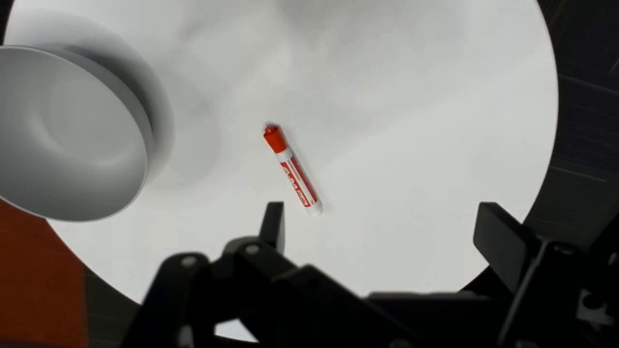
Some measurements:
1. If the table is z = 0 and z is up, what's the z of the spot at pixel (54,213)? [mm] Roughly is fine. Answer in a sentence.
It's 68 millimeters up.
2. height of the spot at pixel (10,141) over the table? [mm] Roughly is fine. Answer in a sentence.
It's 28 millimeters up.
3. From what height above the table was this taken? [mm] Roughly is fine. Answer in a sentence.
It's 355 millimeters up.
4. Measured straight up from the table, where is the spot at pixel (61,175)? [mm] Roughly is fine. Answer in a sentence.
It's 26 millimeters up.
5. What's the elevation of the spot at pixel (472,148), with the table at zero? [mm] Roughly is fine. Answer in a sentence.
Its height is 0 millimeters.
